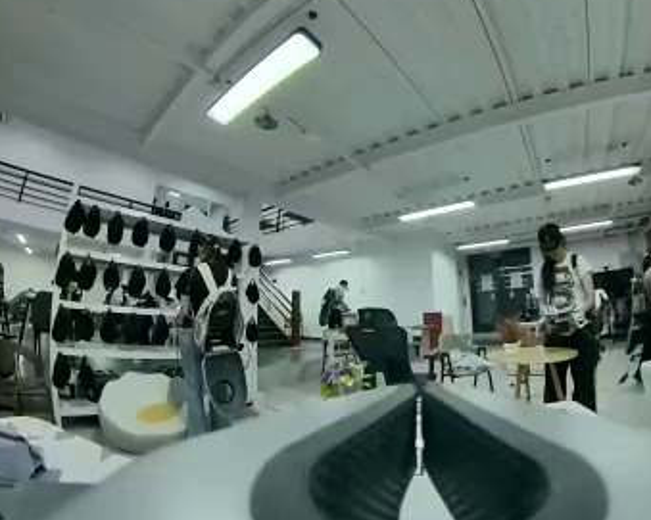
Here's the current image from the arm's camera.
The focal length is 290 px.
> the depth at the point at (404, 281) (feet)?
15.5
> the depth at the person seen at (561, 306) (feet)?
5.1
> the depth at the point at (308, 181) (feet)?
13.2
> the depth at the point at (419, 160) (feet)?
11.1
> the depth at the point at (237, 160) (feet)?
12.5
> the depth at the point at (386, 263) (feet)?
16.3
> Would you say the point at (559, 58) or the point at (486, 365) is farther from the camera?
point at (486, 365)
